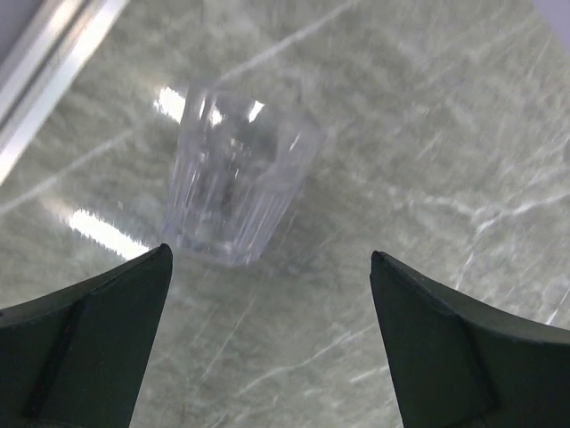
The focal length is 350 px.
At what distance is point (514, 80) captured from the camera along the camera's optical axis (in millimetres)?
284

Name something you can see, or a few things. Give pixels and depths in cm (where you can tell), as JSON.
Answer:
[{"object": "ribbed glass", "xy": [236, 187]}, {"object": "metal rail", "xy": [44, 62], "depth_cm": 22.0}]

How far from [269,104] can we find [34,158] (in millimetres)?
157

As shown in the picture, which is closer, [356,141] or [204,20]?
[204,20]

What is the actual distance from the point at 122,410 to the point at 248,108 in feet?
0.63

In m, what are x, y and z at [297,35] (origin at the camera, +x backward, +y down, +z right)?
(-0.239, -0.125, 0.010)

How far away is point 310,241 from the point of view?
275mm

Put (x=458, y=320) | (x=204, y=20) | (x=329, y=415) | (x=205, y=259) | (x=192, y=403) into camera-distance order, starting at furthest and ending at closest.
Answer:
1. (x=329, y=415)
2. (x=192, y=403)
3. (x=205, y=259)
4. (x=204, y=20)
5. (x=458, y=320)

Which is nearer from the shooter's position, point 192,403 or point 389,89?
point 389,89

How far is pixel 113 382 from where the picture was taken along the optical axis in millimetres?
101

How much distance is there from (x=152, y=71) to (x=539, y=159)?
0.33m

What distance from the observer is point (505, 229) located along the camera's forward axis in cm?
31.6

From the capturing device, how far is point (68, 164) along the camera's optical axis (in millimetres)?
225

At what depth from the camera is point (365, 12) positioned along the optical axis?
0.25 meters

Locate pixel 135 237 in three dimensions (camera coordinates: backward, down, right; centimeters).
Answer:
(-24.5, 1.5, -10.4)

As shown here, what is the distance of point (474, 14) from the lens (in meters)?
0.26

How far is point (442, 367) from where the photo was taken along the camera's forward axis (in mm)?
81

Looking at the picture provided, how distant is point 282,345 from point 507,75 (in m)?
0.29
